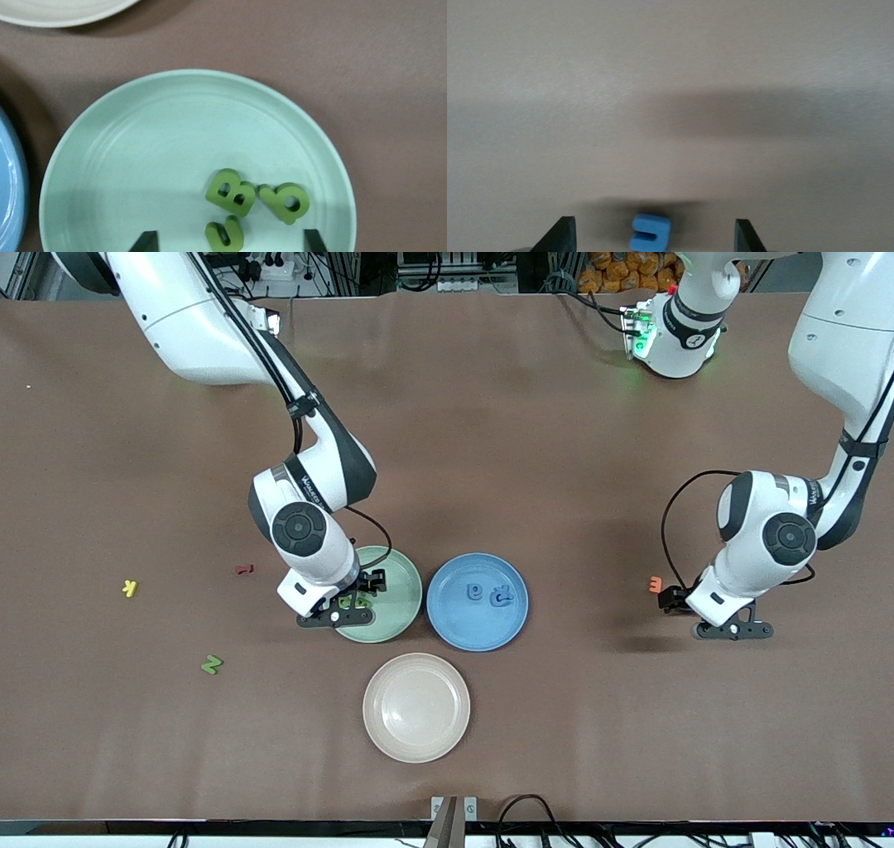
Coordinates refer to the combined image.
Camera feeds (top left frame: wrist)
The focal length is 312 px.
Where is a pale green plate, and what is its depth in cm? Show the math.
Position in the image: (154, 141)
Endpoints: (41, 193), (353, 193)
Size in pixels = 353 − 41 = 312 px
Real size ≈ 19.7 cm
Depth = focal length × real size ÷ size in pixels = 312 × 19.7 ÷ 312 = 19.7 cm
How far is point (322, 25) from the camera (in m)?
0.205
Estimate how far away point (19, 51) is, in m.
0.211
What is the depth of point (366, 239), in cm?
22.5
